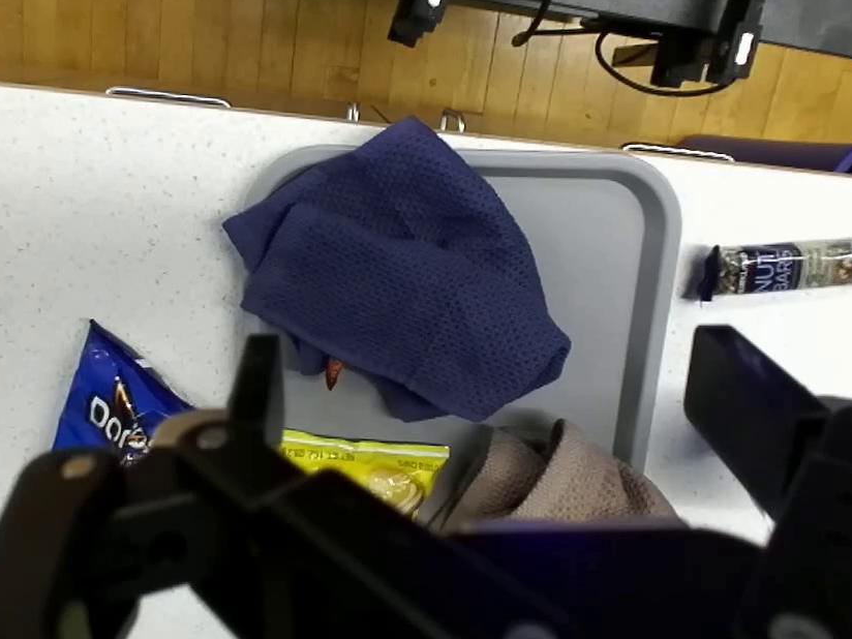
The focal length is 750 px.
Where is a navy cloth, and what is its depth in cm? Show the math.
Position in the image: (381, 245)
Edge pixels: (322, 162), (465, 417)
Apparent size = √((465 − 322)² + (417 − 162)²) = 292 px
Actual size ≈ 19.3 cm
Depth = focal length × actual size / apparent size = 750 × 19.3 / 292 = 49.6 cm
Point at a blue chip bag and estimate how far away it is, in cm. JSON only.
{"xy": [123, 400], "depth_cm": 51.0}
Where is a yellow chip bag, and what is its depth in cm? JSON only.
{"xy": [394, 467], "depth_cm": 55.7}
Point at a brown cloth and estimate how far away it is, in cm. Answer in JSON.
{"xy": [578, 486], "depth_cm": 50.7}
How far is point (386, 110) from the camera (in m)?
1.39
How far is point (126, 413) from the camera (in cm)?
50.9
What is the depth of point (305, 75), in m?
1.36
